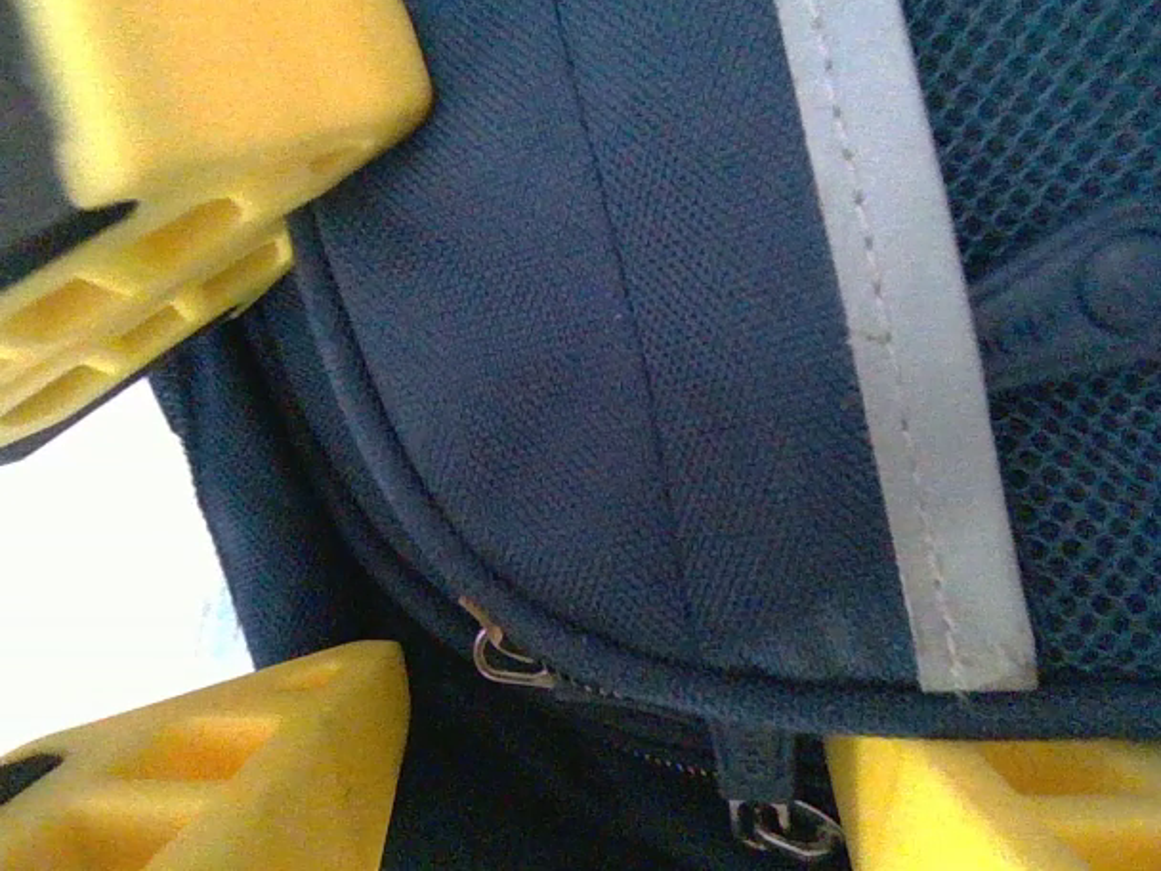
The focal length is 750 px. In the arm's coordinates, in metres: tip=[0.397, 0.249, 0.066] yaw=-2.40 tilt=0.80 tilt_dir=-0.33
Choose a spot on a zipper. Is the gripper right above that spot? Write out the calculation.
Zipper: at (778, 824)
Spot straight below the gripper: (618, 681)
Error right in the picture ≈ 0.018 m
Error up in the picture ≈ -0.016 m
Picture right, in the arm's axes = (cos(yaw), sin(yaw)) = (cos(-2.40), sin(-2.40)) = (-0.737, -0.675)
Picture up, in the arm's axes = (-sin(yaw), cos(yaw)) = (0.675, -0.737)
Move = error right · picture right + error up · picture up = 0.018 · (-0.737, -0.675) + (-0.016) · (0.675, -0.737) = (-0.024, 0.000) m
Goal = tip + move = (0.397, 0.249) + (-0.024, 0.000) = (0.373, 0.249) m
Length of the move = √((-0.024)² + 0.000²) = 0.024 m
Lined up (within 0.02 m)? 0.024 ≥ 0.02, so no
